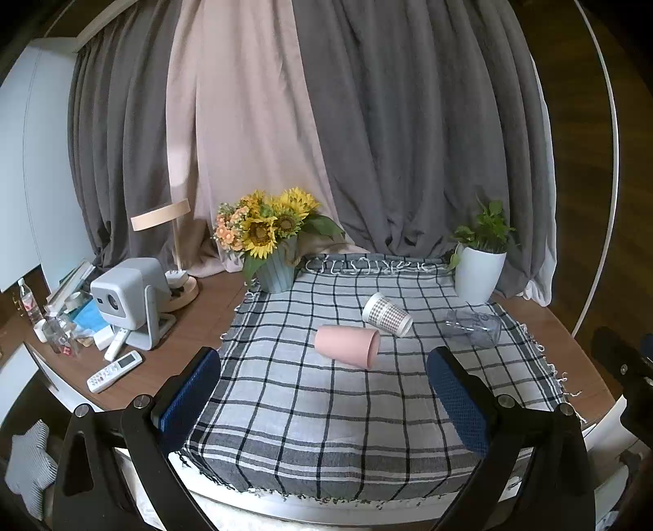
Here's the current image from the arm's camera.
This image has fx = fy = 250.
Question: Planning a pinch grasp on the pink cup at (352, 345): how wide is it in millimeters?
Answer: approximately 66 mm

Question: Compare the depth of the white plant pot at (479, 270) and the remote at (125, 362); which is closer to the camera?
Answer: the remote

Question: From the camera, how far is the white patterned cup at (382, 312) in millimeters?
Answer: approximately 502 mm

